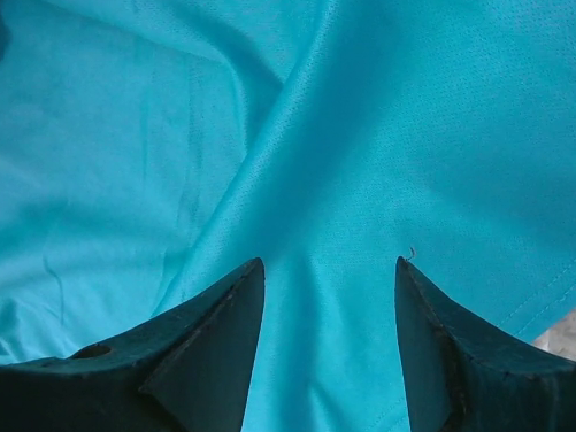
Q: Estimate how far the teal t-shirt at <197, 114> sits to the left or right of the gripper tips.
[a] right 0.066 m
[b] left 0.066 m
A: b
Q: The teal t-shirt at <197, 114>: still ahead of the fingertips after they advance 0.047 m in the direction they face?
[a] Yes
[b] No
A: a
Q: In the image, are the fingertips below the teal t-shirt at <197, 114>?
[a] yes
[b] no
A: a
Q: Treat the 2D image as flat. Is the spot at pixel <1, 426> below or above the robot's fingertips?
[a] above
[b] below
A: b
